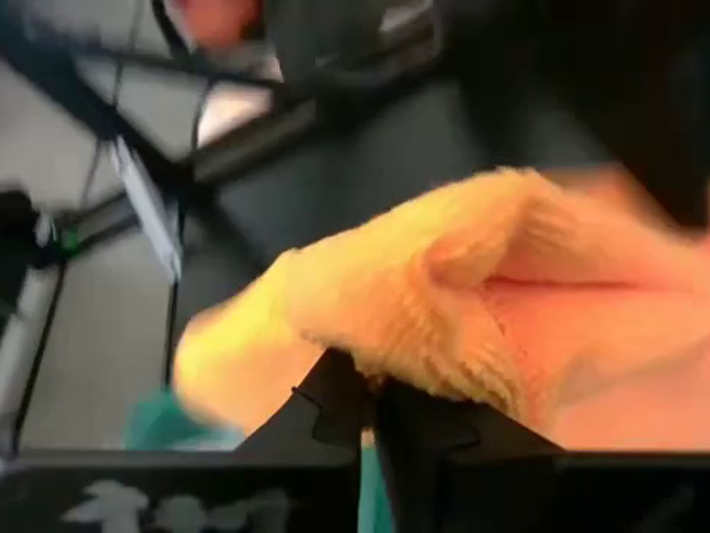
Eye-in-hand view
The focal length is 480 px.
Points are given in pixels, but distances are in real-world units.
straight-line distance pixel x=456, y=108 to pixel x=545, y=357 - 385 millimeters.
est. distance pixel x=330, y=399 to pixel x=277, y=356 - 33 millimeters.
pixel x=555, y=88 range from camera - 144 millimeters.
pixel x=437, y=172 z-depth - 419 millimeters.
